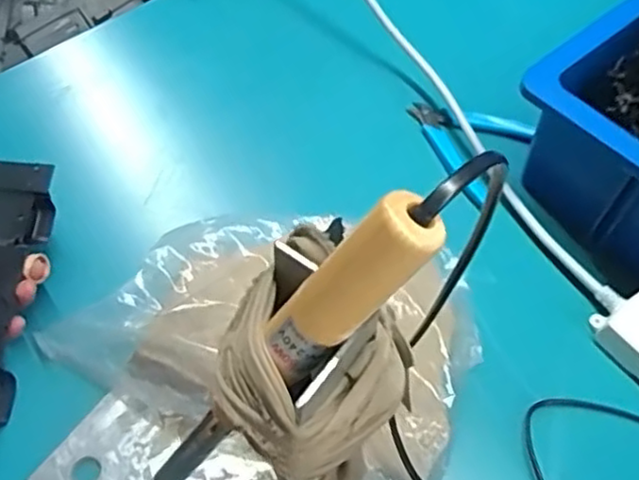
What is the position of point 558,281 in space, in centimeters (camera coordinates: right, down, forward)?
(17.3, 3.0, 49.6)

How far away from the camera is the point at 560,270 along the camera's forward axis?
1.634ft

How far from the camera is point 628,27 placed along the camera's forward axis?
1.589ft

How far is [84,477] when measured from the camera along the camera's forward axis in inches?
16.52

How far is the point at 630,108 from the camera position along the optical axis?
462 mm

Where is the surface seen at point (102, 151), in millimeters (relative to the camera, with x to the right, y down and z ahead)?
(-190, -77, 571)

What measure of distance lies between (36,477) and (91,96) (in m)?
0.344

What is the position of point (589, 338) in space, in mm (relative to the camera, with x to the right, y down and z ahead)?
(188, 69, 479)

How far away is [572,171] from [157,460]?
1.213 ft

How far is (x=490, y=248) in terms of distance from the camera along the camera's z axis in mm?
508

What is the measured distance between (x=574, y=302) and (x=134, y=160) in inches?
14.47

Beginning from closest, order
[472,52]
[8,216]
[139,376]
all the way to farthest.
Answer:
1. [139,376]
2. [8,216]
3. [472,52]

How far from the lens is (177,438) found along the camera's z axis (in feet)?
1.407

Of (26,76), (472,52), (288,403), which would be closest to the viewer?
(288,403)

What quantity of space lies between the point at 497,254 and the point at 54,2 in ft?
1.717

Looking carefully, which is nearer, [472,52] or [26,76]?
[26,76]

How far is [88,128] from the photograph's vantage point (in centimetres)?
58.8

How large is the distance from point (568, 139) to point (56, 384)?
41.8cm

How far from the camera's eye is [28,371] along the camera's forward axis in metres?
0.450

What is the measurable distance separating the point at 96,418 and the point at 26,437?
0.170ft

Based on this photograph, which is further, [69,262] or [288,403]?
[69,262]

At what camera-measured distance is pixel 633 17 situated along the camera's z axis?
1.595 ft
